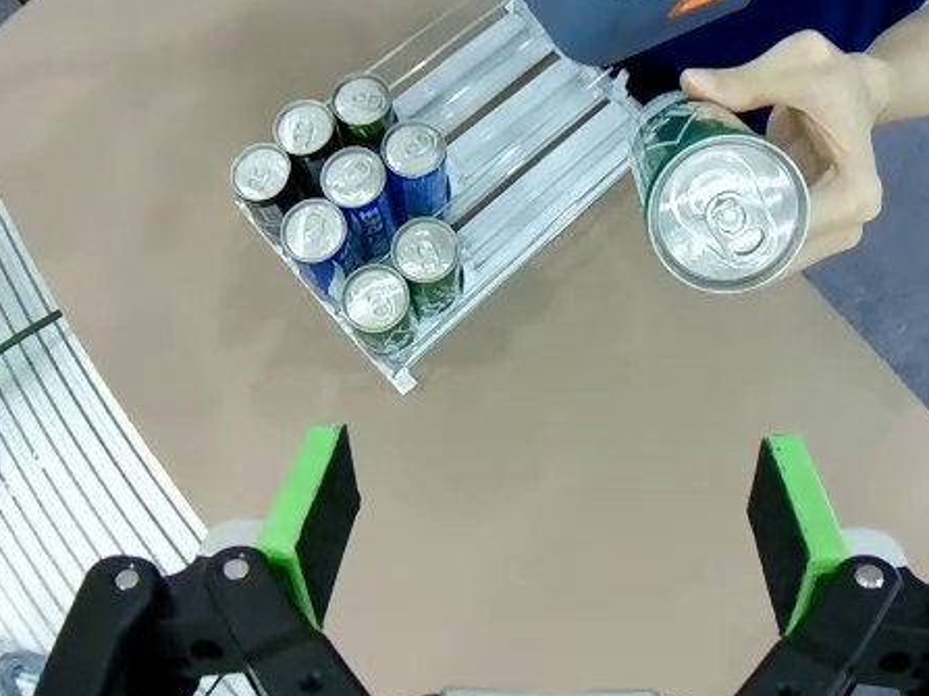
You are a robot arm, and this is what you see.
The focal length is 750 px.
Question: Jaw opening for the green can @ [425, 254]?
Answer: 4.4 centimetres

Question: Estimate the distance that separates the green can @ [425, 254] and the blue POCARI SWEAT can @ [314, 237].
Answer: 8.6 centimetres

